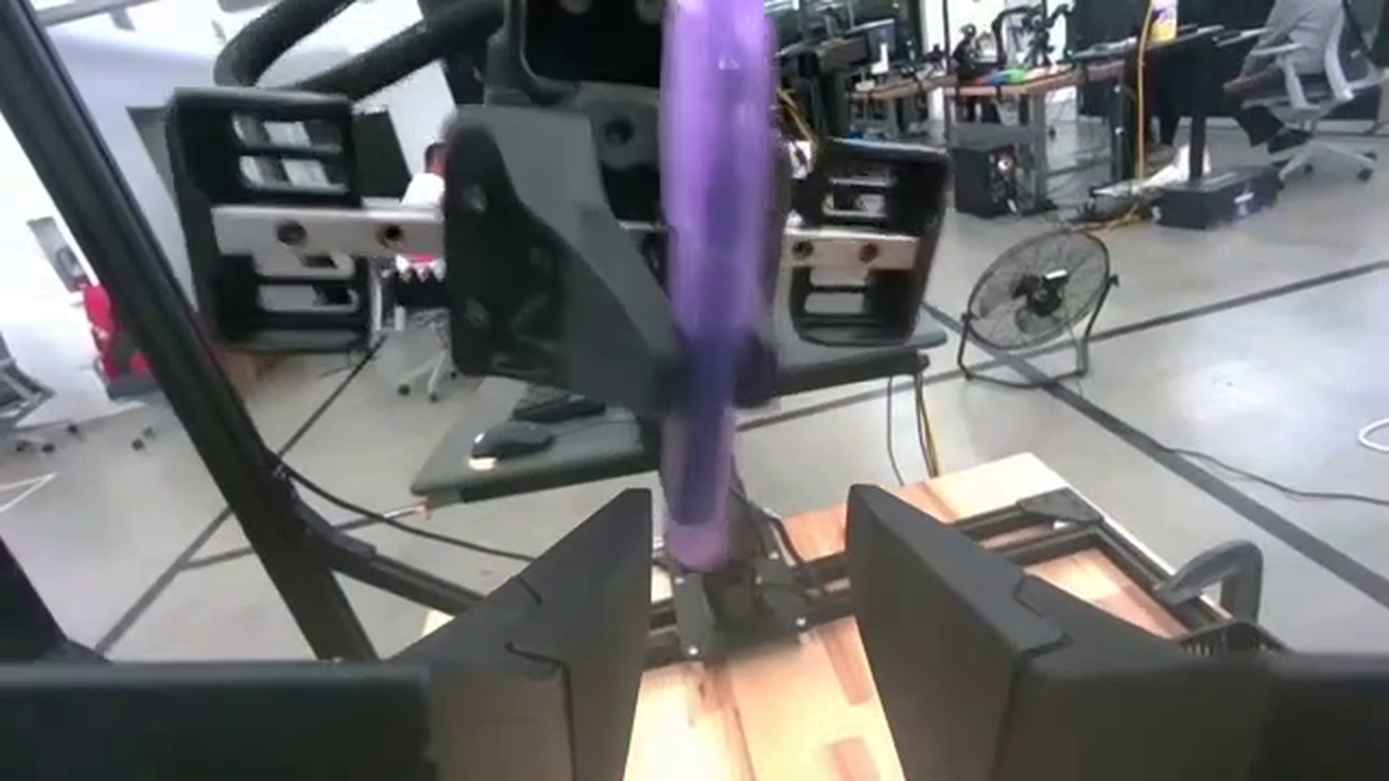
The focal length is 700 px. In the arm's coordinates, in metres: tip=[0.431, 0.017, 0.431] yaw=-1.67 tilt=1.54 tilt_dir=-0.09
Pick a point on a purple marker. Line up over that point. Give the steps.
Purple marker: at (712, 326)
Going straight down, the gripper lands at: (756, 515)
Gap right in the picture ≈ -0.001 m
Gap up in the picture ≈ 0.006 m
Picture right, in the arm's axes = (cos(yaw), sin(yaw)) = (cos(-1.67), sin(-1.67)) = (-0.099, -0.995)
Picture up, in the arm's axes = (-sin(yaw), cos(yaw)) = (0.995, -0.099)
Move = gap right · picture right + gap up · picture up = -0.001 · (-0.099, -0.995) + 0.006 · (0.995, -0.099) = (0.006, 0.000) m
Goal = tip + move = (0.431, 0.017) + (0.006, 0.000) = (0.437, 0.017) m
Distance to move = √(0.006² + 0.000²) = 0.006 m
Already lined up (within 0.02 m)? 0.006 < 0.02, so yes
